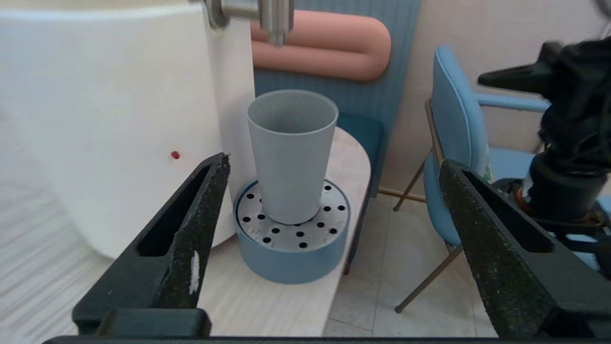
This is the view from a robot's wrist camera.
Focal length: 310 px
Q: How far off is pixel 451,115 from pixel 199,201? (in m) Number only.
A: 0.752
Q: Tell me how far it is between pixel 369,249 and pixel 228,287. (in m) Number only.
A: 1.049
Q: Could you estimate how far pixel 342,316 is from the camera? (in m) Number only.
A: 1.079
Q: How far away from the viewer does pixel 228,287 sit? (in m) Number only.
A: 0.322
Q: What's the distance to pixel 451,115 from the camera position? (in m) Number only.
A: 0.738
